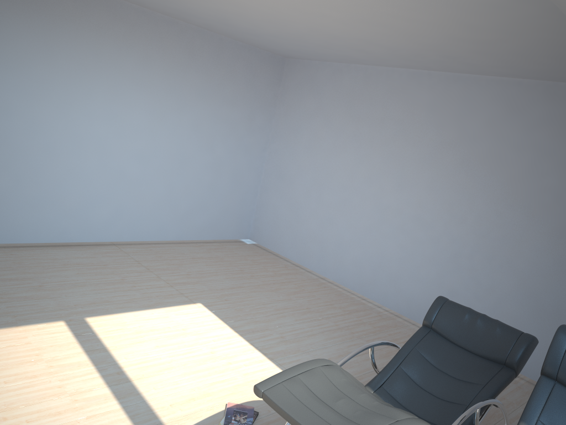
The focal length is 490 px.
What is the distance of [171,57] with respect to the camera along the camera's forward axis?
20.3 ft

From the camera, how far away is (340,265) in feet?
21.8

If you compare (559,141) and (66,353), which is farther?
(559,141)

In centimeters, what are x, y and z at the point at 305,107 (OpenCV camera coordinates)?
(33, -153, 718)

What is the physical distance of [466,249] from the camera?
17.8ft

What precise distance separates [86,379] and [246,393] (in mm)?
1131

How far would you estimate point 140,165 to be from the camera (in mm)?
6300

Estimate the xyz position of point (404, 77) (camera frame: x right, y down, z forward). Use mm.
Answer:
(1491, -1660, 6022)

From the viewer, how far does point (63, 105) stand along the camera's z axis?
17.9 ft

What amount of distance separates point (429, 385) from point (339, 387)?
981 millimetres

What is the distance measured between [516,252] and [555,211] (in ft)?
1.81

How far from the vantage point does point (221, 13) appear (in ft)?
16.6

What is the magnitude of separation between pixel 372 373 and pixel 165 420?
1997 mm

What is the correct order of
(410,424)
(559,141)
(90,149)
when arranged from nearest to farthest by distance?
(410,424) < (559,141) < (90,149)

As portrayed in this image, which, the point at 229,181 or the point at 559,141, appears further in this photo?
the point at 229,181

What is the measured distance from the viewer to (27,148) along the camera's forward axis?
533 centimetres

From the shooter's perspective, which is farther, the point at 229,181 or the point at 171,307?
the point at 229,181

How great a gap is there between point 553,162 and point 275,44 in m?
3.58

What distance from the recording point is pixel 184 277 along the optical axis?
18.8 feet

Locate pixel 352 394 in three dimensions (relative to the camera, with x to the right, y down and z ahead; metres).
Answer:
(0.37, 0.96, 2.59)

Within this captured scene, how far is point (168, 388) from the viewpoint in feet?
11.4

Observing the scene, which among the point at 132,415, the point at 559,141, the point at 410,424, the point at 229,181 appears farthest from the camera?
the point at 229,181

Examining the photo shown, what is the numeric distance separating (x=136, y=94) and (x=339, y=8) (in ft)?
10.2
